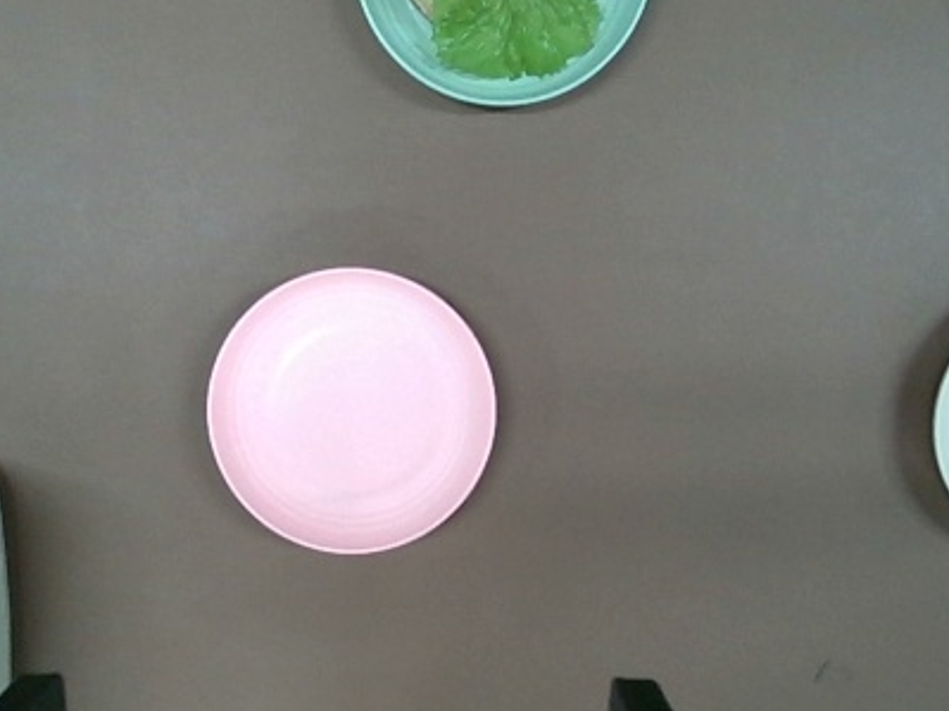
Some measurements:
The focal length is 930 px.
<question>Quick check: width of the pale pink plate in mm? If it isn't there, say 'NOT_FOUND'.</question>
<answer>199 millimeters, roughly.</answer>
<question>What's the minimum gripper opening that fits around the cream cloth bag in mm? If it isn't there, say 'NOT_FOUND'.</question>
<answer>NOT_FOUND</answer>
